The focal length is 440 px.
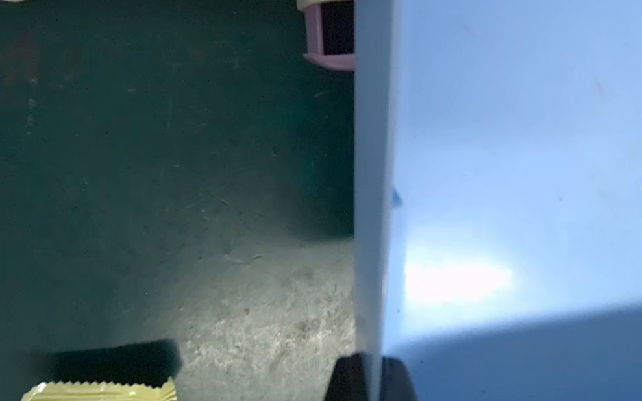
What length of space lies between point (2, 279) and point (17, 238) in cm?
1.7

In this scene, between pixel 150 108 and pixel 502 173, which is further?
pixel 150 108

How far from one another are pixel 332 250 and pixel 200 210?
0.191 ft

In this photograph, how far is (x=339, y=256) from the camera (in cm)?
20.1

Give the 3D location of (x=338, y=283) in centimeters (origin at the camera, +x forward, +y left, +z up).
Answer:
(20.5, -0.9, -3.4)

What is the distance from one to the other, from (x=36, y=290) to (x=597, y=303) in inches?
8.69

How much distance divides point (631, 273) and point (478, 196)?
0.078m

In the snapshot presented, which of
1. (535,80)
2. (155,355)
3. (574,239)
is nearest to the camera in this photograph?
(535,80)

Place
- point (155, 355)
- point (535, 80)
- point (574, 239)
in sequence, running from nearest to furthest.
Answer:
point (535, 80) < point (574, 239) < point (155, 355)

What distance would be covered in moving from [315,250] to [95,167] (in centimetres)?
9.2

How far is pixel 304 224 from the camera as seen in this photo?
0.197 m

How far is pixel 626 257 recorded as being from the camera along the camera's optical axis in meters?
0.162

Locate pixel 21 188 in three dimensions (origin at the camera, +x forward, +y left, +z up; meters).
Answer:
(0.178, 0.110, 0.006)

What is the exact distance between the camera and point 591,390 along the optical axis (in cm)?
18.3

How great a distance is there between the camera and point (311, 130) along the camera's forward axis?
186 mm

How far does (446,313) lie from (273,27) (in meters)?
0.123

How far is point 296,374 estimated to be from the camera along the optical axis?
21.6 cm

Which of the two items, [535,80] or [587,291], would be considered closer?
[535,80]

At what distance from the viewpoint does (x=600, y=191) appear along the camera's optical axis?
14.9cm

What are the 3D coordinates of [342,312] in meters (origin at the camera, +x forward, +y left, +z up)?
(0.210, -0.011, -0.047)

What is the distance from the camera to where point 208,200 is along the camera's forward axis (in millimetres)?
189

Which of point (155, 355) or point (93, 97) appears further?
point (155, 355)

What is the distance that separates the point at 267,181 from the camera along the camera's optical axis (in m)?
0.190
